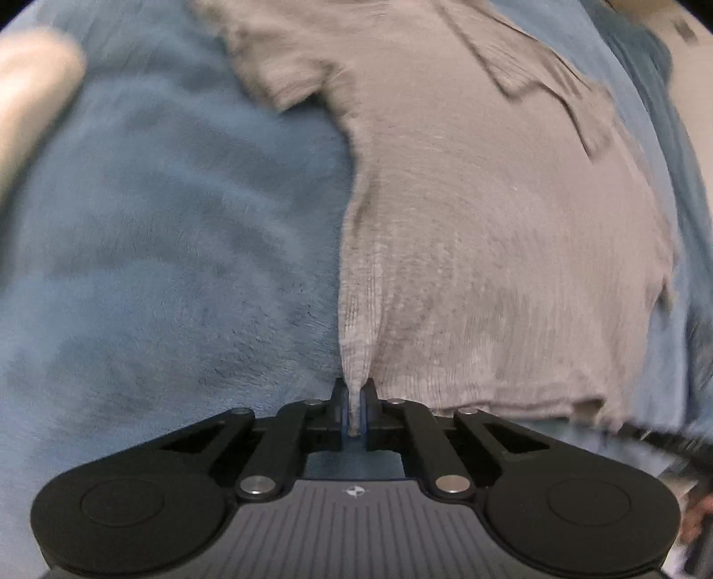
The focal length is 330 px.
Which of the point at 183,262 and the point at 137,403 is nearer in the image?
the point at 137,403

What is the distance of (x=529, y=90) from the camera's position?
0.241m

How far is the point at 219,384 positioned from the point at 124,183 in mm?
95

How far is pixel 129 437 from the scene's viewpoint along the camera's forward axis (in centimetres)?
8.8

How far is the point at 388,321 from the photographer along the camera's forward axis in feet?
0.478

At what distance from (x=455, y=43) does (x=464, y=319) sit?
0.254 metres

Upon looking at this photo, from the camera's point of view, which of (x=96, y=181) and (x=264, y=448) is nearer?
(x=264, y=448)

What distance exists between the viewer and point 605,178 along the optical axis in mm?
272

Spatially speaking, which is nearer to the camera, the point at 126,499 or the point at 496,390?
the point at 126,499

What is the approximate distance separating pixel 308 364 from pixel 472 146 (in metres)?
0.168

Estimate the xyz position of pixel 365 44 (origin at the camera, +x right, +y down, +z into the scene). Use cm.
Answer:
(0.7, -19.0, 18.1)

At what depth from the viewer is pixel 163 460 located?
60 millimetres

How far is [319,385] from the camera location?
14.1 cm

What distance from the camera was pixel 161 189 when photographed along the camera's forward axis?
117 millimetres

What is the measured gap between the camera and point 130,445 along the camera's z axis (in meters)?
0.087

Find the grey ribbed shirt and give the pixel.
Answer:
(490, 250)

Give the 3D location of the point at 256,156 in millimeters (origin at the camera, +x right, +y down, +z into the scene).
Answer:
(-48, -74, 142)

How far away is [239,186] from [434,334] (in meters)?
0.114
